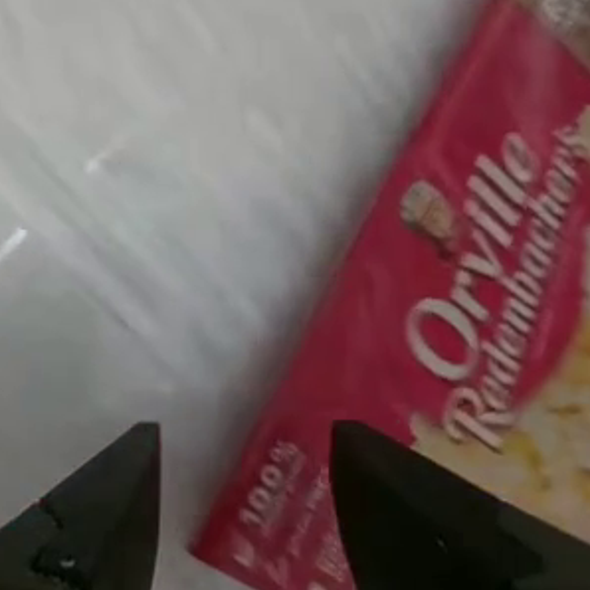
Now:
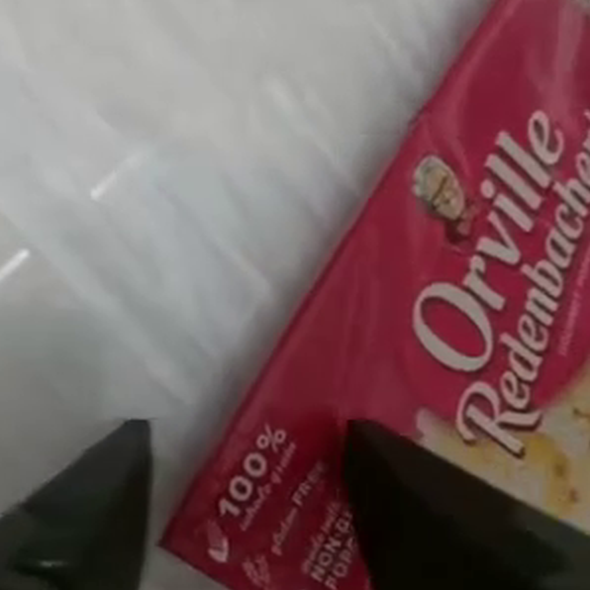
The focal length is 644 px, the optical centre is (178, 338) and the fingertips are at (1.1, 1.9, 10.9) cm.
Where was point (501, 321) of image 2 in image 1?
[484, 330]
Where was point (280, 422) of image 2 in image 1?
[291, 436]
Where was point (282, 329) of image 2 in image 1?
[289, 346]
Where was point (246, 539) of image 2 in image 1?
[267, 544]
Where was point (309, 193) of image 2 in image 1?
[297, 223]
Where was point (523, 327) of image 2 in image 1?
[502, 335]
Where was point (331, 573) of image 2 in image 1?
[339, 566]
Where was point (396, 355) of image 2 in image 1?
[392, 367]
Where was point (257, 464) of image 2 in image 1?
[272, 476]
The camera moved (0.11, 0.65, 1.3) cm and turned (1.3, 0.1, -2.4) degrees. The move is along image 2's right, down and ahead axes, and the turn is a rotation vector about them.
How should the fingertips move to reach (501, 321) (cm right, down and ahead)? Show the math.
In image 1: (484, 330)
Lens distortion: small
With the camera's turn undone = (484, 330) rotated by (-1.3, -0.1, 2.4) degrees = (482, 357)
Parallax in y = 357 - 321 = 36 px
Pixels from centre = 357 - 338 = 19 px
Depth = (focal length * move down - pixels from centre * move ahead) / parallax = (644 * 0.65 - 19 * 1.3) / 36 = (418.6 - 24.7) / 36 = 393.9 / 36 = 10.9 cm
Right of the camera = (x - centre x) * depth / focal length = (501 - 178) * 10.9 / 644 = 5.5 cm
Down from the camera = (y - centre y) * depth / focal length = (321 - 338) * 10.9 / 644 = -0.3 cm
Offset = (right, down, depth) - fingertips = (5.5, -0.3, 10.9) - (1.1, 1.9, 10.9) = (4.4, -2.2, 0.0) cm
Would the fingertips close on that exact spot? no
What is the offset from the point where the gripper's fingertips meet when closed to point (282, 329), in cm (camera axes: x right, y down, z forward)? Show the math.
In image 1: (289, 346)
Lens distortion: small
With the camera's turn undone = (289, 346) rotated by (-1.3, -0.1, 2.4) degrees = (287, 365)
Parallax in y = 365 - 329 = 36 px
Pixels from centre = 365 - 338 = 27 px
Depth = (focal length * move down - pixels from centre * move ahead) / parallax = (644 * 0.65 - 27 * 1.3) / 36 = (418.6 - 35.1) / 36 = 383.5 / 36 = 10.7 cm
Right of the camera = (x - centre x) * depth / focal length = (282 - 178) * 10.7 / 644 = 1.7 cm
Down from the camera = (y - centre y) * depth / focal length = (329 - 338) * 10.7 / 644 = -0.1 cm
Offset = (right, down, depth) - fingertips = (1.7, -0.1, 10.7) - (1.1, 1.9, 10.9) = (0.6, -2.0, -0.2) cm
Would the fingertips close on that exact spot? no
